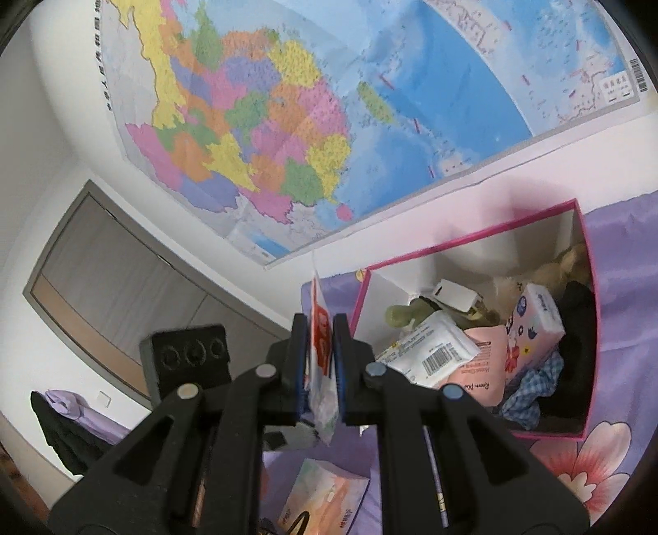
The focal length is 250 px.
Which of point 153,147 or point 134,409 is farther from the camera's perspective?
point 134,409

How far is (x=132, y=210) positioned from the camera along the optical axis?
3.972ft

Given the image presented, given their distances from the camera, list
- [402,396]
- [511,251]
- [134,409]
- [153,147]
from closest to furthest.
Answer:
[402,396]
[511,251]
[153,147]
[134,409]

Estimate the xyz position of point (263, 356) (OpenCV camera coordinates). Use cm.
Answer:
(-35.1, 60.8, 147.3)

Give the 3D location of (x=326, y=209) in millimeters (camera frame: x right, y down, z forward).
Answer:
(11, -75, 380)

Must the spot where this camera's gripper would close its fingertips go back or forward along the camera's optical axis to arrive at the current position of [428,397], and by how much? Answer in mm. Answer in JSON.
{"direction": "back", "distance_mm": 66}

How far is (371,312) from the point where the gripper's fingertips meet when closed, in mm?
222

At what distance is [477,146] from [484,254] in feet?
0.367

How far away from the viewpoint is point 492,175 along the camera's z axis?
0.634 ft

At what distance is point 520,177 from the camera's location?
0.174 m

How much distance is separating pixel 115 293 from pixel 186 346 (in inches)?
56.85

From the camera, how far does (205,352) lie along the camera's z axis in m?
0.197

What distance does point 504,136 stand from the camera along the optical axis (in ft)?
0.503

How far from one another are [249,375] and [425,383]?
0.552 feet

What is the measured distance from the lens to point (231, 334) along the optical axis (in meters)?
1.413

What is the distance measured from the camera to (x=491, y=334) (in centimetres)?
17.4

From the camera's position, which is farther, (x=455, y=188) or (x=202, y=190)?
(x=202, y=190)

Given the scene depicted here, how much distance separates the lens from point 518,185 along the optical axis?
7.17 inches

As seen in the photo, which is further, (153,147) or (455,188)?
(153,147)

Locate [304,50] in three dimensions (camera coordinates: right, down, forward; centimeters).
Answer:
(-1.4, -18.9, 17.2)

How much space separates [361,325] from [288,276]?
1.549 feet

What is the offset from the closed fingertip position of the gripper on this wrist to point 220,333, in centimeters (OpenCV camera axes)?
(-9.6, 3.5, 9.3)

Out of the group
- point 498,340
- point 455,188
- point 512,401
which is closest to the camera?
point 512,401

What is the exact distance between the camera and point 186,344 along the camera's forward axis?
0.182 metres

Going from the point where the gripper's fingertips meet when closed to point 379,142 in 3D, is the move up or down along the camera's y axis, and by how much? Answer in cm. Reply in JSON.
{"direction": "up", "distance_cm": 15.5}

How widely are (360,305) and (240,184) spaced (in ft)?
0.985

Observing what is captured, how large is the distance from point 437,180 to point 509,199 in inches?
3.24
